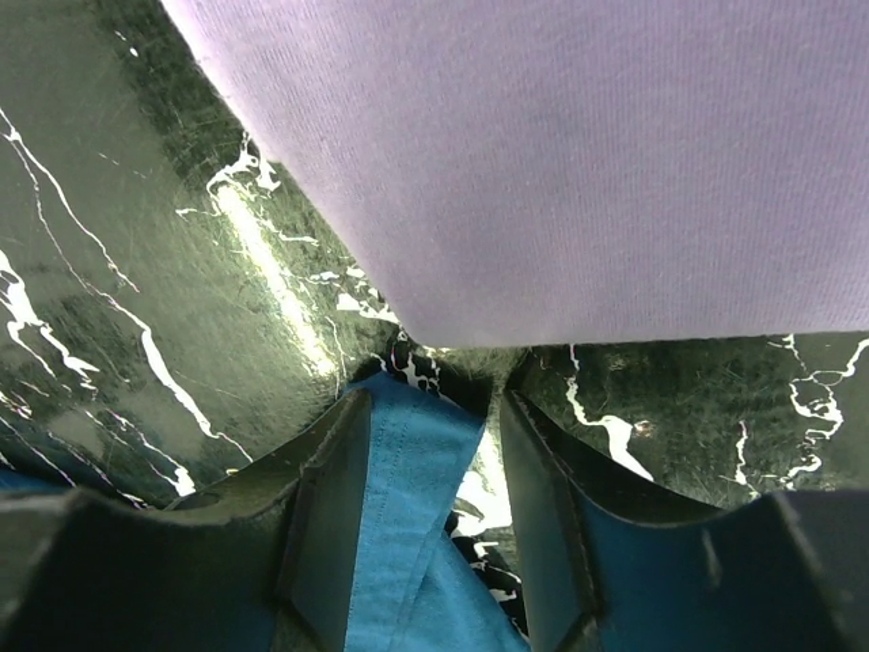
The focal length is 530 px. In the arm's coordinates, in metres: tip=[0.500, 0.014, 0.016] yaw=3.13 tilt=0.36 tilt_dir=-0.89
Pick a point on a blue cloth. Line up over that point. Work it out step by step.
Blue cloth: at (417, 598)
Where the gripper would land: (438, 386)
Error right in the picture ≈ -0.007 m
Error up in the picture ≈ -0.099 m
Picture right, in the arm's axes = (cos(yaw), sin(yaw)) = (cos(3.13), sin(3.13)) = (-1.000, 0.012)
Picture up, in the arm's axes = (-sin(yaw), cos(yaw)) = (-0.012, -1.000)
Move = error right * picture right + error up * picture up = -0.007 * (-1.000, 0.012) + (-0.099) * (-0.012, -1.000) = (0.008, 0.099) m
Target = tip + move = (0.500, 0.014) + (0.008, 0.099) = (0.508, 0.113) m
Length of the move = sqrt(0.008^2 + 0.099^2) = 0.099 m
Lined up already (within 0.02 m)? 0.099 >= 0.02, so no
